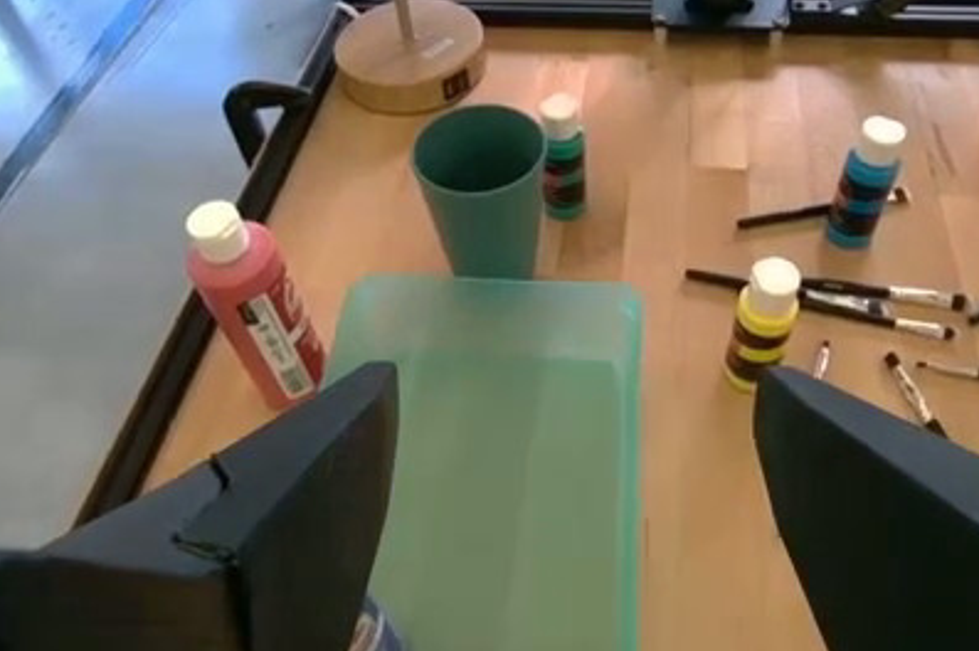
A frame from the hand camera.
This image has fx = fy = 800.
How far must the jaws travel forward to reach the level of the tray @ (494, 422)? It's 35 centimeters.
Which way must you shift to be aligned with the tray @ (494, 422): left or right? Left, as far as I can tell.
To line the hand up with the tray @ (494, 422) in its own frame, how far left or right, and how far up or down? It's 2 centimeters to the left and 22 centimeters down in the gripper's frame.
